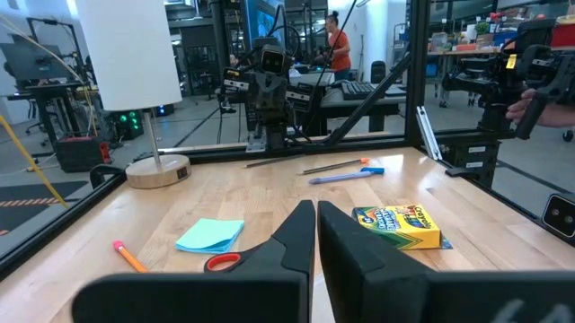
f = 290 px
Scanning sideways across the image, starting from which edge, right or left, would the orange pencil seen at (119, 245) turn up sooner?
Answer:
left
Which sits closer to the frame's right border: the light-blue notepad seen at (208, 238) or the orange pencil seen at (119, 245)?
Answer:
the light-blue notepad
